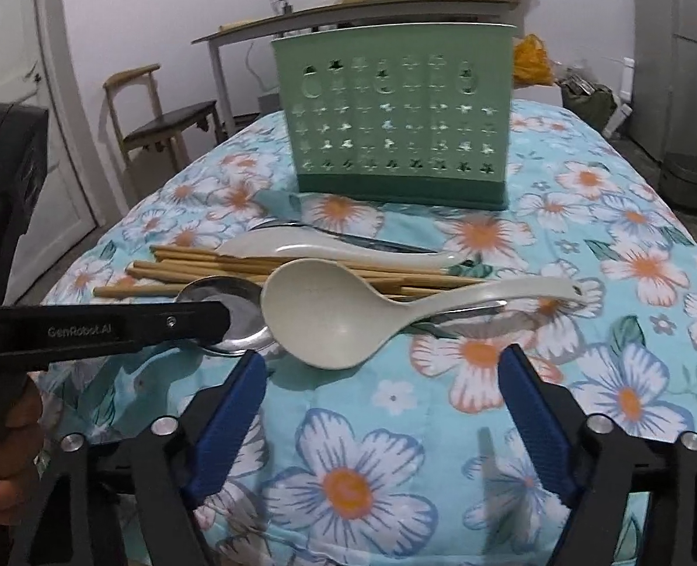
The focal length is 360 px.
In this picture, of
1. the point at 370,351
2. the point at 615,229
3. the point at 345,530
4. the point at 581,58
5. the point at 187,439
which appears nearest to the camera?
the point at 187,439

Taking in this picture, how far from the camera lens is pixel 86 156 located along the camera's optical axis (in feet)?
4.306

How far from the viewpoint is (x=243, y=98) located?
6.457 feet

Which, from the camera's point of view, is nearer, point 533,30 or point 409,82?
point 409,82

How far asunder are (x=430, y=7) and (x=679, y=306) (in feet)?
3.539

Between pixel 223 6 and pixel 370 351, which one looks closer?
pixel 370 351

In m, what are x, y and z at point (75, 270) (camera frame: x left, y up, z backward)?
(0.263, 0.007, -0.272)

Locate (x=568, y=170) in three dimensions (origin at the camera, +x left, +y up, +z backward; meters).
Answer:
(-0.204, 0.103, -0.277)

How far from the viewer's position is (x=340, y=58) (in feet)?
0.743

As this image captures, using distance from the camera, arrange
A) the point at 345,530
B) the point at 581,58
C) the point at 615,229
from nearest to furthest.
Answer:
the point at 345,530, the point at 615,229, the point at 581,58

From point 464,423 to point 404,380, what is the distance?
1.31 inches

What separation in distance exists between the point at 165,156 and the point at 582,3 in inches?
101.89

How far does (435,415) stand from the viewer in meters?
0.138

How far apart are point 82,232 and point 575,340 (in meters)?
2.059

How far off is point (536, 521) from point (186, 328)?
17.3 cm

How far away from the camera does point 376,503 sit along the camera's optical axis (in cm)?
11.4

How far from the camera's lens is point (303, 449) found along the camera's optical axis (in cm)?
13.5

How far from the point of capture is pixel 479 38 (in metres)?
0.185

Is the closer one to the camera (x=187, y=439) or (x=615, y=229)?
(x=187, y=439)

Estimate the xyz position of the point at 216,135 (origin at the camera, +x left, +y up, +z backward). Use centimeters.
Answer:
(74.6, 80.1, -177.6)

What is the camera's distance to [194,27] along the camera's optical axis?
5.079 ft

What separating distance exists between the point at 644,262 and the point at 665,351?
0.080 metres

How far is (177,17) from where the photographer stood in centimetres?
141.2
